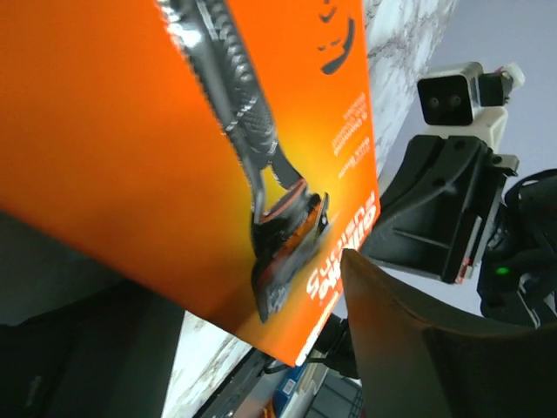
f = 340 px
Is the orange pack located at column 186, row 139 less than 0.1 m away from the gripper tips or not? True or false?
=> True.
